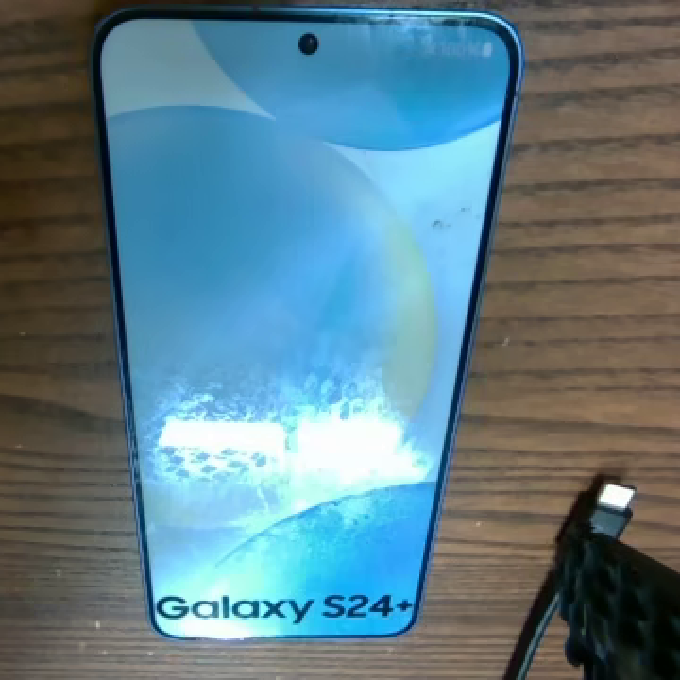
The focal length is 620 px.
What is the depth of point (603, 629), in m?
0.09
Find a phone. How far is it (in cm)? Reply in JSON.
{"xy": [306, 123], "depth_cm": 11.0}
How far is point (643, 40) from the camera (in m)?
0.11
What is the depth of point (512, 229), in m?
0.13
